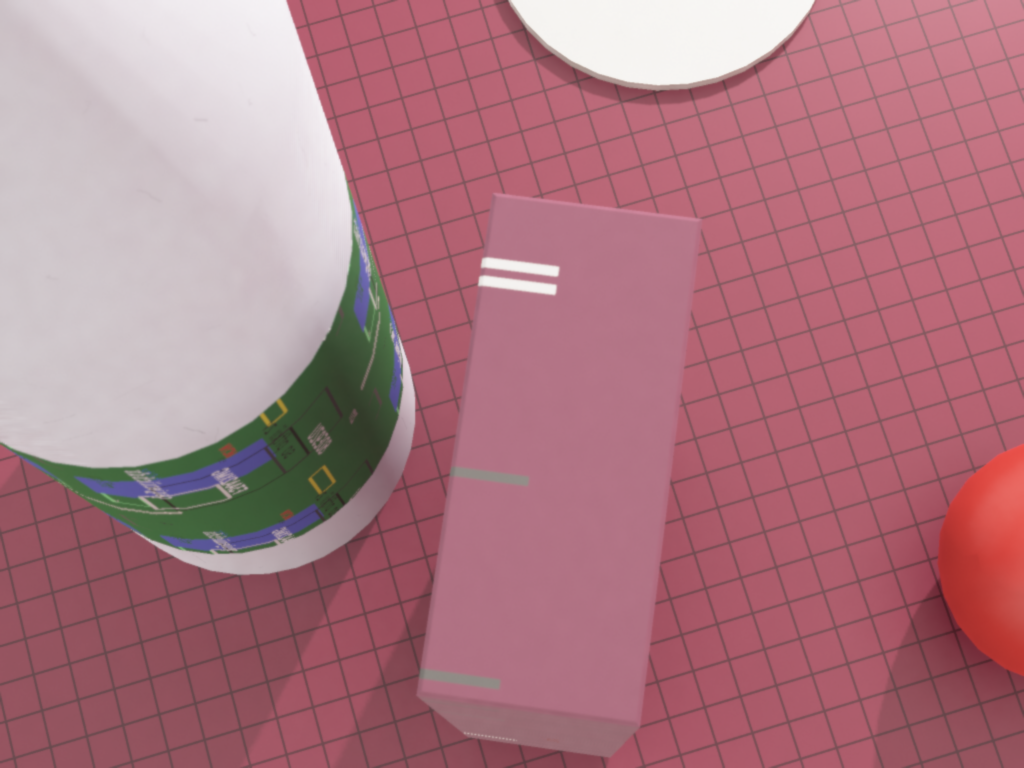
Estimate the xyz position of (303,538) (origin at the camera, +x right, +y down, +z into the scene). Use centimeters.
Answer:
(-5.2, 3.8, 45.0)

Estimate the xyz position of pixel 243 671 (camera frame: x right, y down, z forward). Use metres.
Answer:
(-0.071, 0.076, 0.477)

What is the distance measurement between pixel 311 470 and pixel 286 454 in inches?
1.02

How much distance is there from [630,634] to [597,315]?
55 millimetres

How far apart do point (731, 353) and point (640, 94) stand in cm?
7.9

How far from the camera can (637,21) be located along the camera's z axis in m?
0.512

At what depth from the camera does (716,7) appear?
0.513 m

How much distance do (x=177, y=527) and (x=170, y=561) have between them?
0.086 meters

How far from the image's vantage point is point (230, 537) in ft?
1.379

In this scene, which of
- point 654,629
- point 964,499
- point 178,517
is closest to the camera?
point 178,517

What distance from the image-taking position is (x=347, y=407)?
1.259 ft

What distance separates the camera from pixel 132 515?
0.392m

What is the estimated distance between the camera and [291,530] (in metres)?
0.434

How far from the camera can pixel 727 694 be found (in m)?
0.473

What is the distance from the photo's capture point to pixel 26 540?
1.597 ft

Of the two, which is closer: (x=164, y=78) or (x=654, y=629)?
(x=164, y=78)

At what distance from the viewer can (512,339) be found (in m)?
0.313

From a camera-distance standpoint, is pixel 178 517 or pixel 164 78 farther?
pixel 178 517

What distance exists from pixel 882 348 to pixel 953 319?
0.070ft

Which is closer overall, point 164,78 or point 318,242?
point 164,78

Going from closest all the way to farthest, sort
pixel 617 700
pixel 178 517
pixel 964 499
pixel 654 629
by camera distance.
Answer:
1. pixel 617 700
2. pixel 178 517
3. pixel 964 499
4. pixel 654 629

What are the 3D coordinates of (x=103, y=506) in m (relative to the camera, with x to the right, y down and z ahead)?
(-0.088, 0.027, 0.393)

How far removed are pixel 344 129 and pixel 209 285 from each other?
253 millimetres
